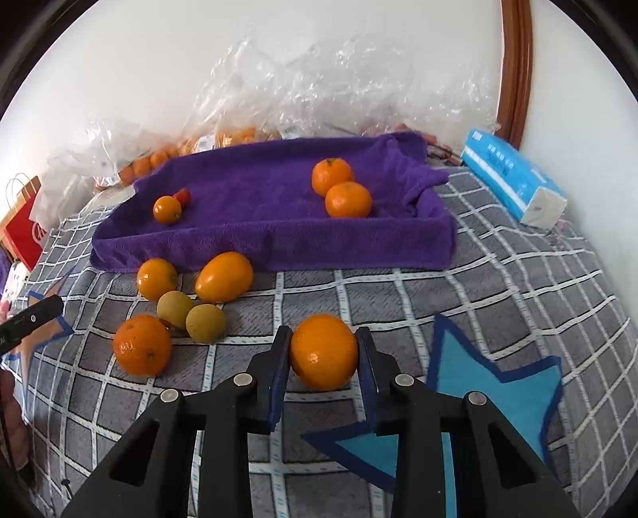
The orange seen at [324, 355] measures 2.9 centimetres across.
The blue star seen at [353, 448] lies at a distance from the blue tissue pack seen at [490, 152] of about 34.6 centimetres.
